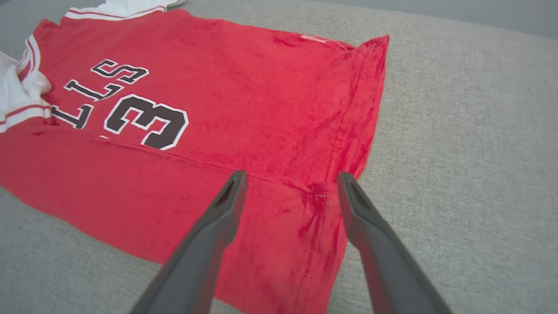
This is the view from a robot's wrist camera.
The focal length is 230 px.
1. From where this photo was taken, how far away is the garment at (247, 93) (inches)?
Somewhere near 8 in.
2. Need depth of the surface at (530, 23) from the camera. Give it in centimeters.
37 cm or so.
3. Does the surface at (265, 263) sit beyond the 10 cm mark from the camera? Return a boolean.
true
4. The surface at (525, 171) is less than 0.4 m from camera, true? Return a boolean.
true
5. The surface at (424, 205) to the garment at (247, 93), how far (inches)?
Around 7 in.
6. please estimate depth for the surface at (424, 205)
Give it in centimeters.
I'd estimate 16 cm.
